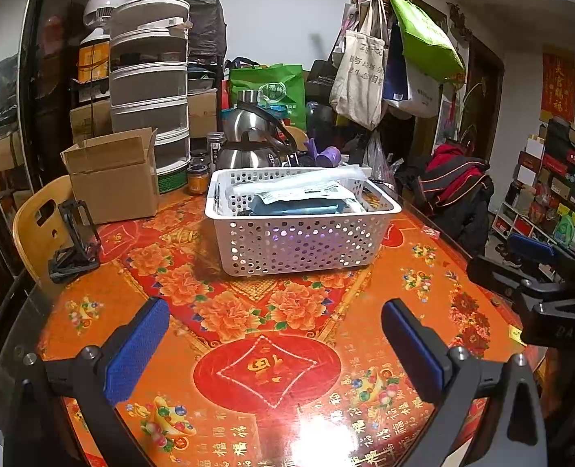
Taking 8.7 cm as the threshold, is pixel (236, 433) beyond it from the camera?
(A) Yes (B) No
A
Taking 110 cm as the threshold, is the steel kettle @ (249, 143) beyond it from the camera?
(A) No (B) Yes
A
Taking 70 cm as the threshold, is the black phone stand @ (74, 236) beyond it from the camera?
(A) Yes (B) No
B
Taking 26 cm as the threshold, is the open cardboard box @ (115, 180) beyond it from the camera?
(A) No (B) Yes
B
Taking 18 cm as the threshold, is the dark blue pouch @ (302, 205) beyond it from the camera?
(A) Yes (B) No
A
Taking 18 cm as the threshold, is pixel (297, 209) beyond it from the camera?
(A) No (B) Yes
B
